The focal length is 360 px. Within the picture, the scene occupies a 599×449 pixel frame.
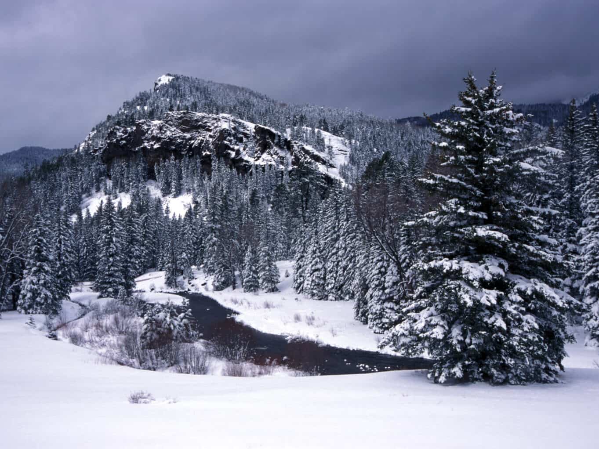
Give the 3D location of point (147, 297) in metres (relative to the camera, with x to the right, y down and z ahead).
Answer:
(-22.62, 10.85, 52.42)

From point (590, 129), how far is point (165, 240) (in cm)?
7208

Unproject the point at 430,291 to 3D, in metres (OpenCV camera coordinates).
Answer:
(4.85, 2.48, 13.41)

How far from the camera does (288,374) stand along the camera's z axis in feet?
71.5

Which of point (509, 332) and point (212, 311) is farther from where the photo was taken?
point (212, 311)

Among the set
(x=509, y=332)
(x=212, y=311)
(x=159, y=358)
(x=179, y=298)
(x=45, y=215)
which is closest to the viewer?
(x=509, y=332)

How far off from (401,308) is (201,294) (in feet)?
172

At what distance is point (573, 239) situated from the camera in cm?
2834

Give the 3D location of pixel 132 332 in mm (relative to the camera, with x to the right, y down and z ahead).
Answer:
(-11804, 7623, 24803)

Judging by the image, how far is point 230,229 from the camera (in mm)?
69782

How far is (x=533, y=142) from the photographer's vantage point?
1903cm

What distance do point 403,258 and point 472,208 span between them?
53.7ft

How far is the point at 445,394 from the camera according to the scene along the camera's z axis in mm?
10231

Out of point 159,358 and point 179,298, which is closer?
point 159,358

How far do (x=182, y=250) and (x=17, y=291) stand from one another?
36.1 metres

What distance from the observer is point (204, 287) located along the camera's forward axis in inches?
2570

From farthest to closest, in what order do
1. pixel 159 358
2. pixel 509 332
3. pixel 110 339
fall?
pixel 110 339 > pixel 159 358 > pixel 509 332

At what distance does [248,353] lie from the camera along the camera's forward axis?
2712cm

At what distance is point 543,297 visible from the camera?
471 inches

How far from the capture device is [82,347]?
22.7 metres

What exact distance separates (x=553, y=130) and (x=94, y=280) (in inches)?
2984

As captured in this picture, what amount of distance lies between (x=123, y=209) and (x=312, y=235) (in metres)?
45.2

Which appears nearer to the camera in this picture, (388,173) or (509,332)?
(509,332)
